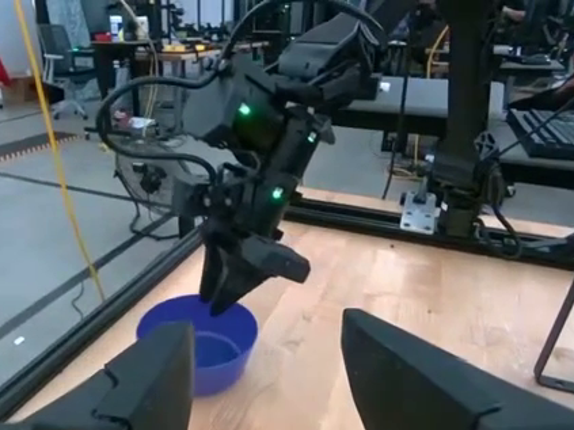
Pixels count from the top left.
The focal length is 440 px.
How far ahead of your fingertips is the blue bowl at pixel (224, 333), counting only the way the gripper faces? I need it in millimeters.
317 mm
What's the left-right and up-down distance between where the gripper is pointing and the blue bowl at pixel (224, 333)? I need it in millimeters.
10 mm to the left, then 191 mm down
